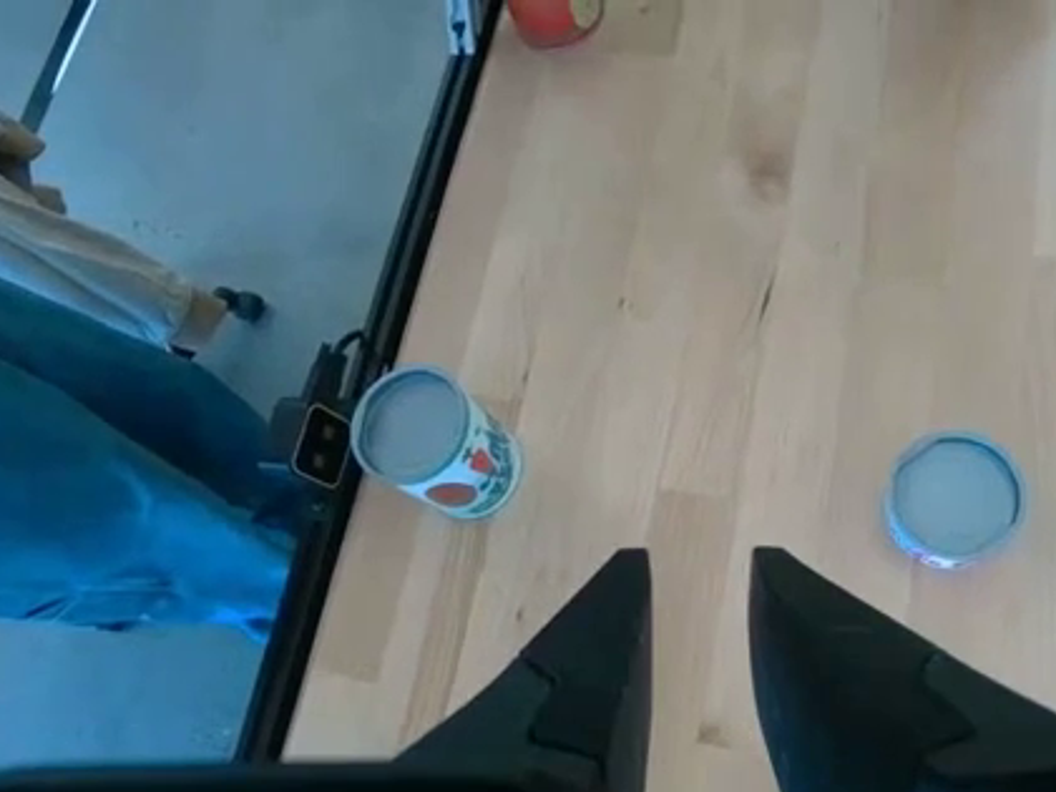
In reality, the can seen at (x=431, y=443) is 2.4 inches wide.
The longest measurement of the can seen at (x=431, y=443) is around 4.0 inches.
